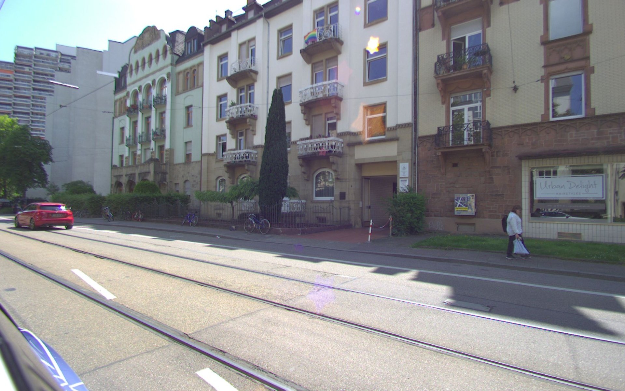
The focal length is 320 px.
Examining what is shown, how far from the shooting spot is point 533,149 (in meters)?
14.5

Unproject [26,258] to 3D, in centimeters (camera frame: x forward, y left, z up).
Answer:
(888, 768, -169)

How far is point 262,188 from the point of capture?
17011 mm

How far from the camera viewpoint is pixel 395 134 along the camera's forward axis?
18.6m

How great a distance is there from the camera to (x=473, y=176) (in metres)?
16.0

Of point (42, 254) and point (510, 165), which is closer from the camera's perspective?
point (42, 254)

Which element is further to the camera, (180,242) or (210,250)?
(180,242)

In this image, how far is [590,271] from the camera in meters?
8.08

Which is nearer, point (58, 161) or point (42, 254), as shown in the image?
point (42, 254)

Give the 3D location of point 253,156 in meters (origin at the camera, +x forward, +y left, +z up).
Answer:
(25.02, 4.15, 2.83)

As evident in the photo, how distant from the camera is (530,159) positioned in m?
14.6

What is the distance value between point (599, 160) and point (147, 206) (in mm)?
27694

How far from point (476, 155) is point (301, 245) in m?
9.76

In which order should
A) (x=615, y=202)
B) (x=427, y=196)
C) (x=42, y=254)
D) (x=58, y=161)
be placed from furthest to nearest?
(x=58, y=161) > (x=427, y=196) > (x=615, y=202) > (x=42, y=254)

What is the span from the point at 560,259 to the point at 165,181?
104 feet

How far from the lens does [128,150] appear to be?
126 ft

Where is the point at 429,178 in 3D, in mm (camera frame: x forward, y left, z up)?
(17266, -6472, 815)

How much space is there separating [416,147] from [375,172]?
3.05 m

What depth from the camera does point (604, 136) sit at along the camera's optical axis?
1311 centimetres

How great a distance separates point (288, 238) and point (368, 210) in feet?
25.9

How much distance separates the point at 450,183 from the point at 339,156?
664 centimetres

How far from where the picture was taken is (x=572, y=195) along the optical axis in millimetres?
13623

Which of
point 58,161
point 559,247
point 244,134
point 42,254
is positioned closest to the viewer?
point 42,254
